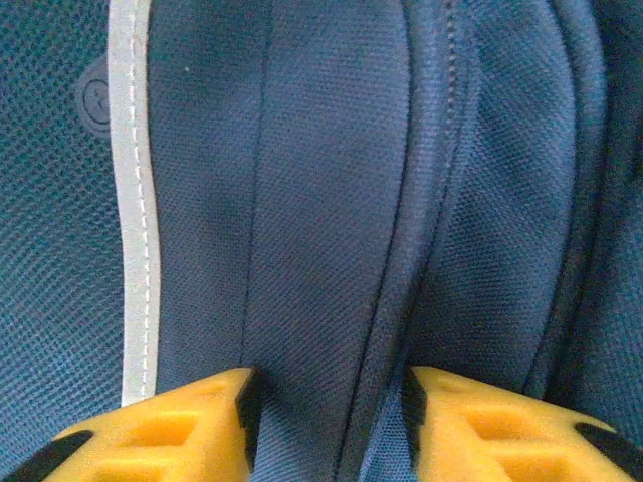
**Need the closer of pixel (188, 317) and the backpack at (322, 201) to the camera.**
The backpack at (322, 201).

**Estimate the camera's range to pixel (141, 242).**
106 millimeters.

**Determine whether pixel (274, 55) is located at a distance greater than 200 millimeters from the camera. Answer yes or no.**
No.

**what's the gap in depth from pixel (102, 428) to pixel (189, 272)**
40 millimeters.

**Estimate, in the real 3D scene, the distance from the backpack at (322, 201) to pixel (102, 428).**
57 millimeters.

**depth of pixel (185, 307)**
107 millimeters.

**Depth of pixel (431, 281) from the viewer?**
88 millimeters.

